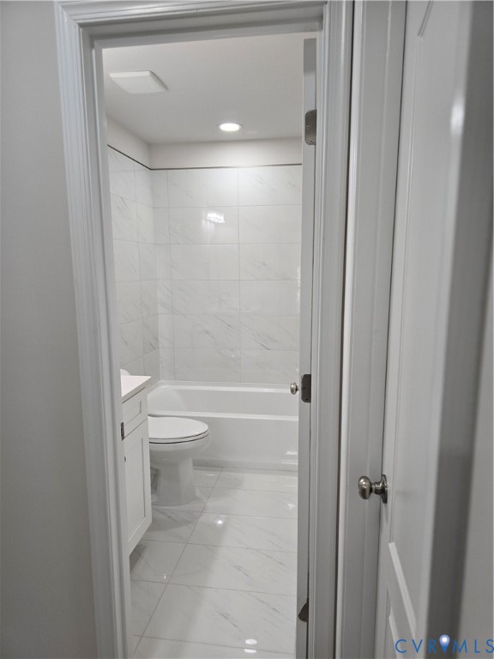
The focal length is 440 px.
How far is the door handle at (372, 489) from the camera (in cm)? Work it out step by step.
Edge pixels: (357, 489), (387, 489)
Real size ≈ 7.2 cm
Size in the image = 387 - 357 = 30 px
Depth = focal length · real size / size in the image = 440 · 7.2 / 30 = 105.6 cm
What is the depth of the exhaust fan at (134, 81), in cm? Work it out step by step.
Edge pixels: (109, 73), (167, 89)
Real size ≈ 32.7 cm
Size in the image = √((167 - 109)² + (89 - 73)²) = 60 px
Depth = focal length · real size / size in the image = 440 · 32.7 / 60 = 239.8 cm
